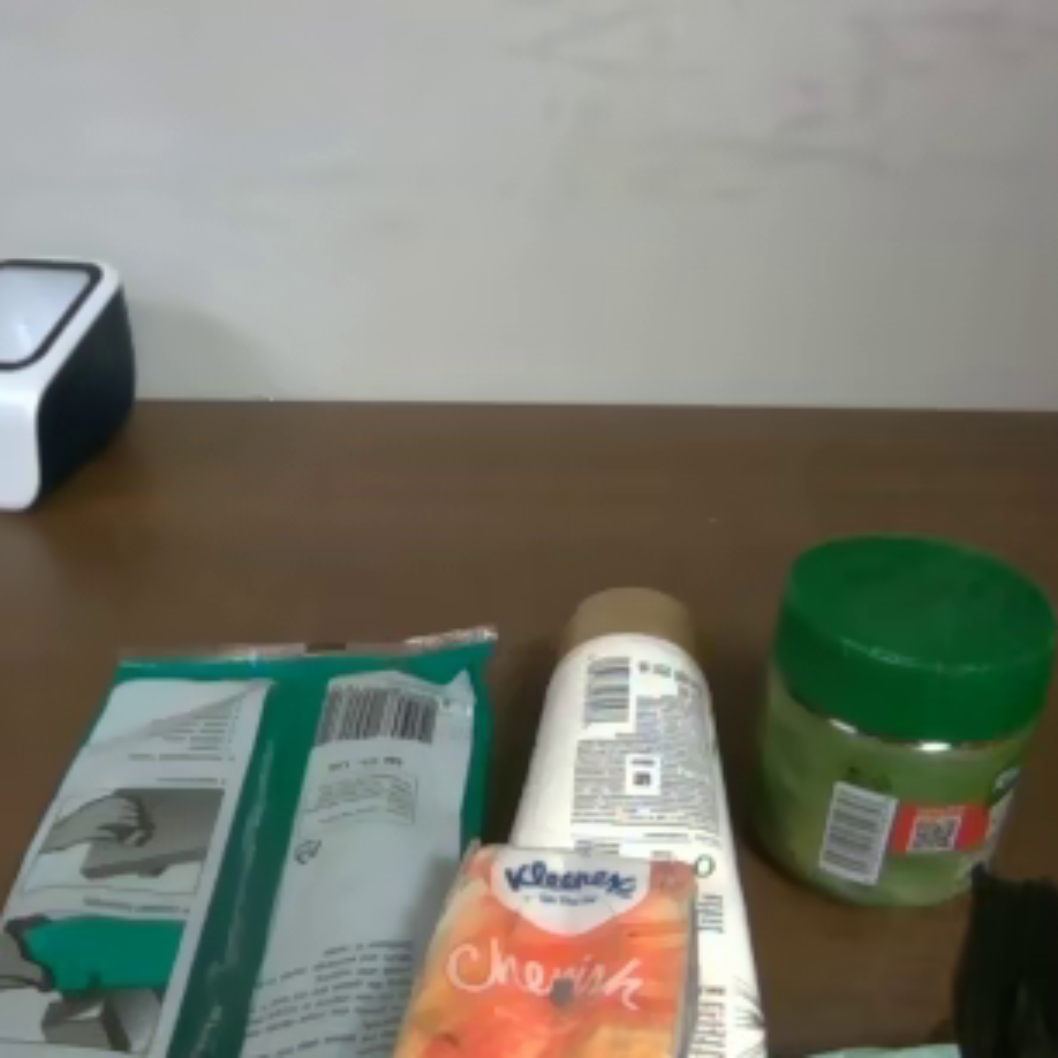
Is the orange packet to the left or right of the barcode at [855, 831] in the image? left
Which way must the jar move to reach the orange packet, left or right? left
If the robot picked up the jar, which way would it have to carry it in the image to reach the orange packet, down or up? down
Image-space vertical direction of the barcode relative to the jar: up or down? down
